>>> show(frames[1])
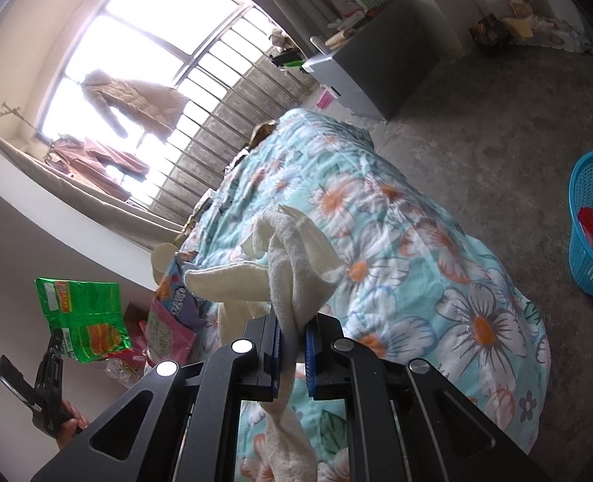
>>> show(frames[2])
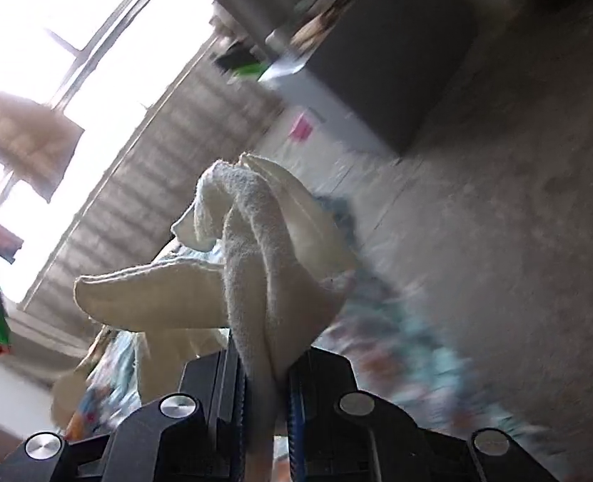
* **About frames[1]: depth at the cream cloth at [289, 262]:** 9.6 cm.
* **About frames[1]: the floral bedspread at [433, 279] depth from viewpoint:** 12.4 cm.
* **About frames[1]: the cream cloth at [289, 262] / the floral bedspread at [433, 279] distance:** 8.7 cm.
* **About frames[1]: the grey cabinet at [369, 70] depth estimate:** 86.9 cm.
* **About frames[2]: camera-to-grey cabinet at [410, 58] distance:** 122.9 cm.
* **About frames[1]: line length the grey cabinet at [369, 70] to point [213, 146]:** 174.8 cm.
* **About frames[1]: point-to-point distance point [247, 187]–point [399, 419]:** 37.0 cm.
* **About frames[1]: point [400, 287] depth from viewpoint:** 13.4 cm.
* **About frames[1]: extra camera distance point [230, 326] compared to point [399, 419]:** 6.4 cm.
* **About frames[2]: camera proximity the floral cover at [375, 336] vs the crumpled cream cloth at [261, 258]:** The crumpled cream cloth.
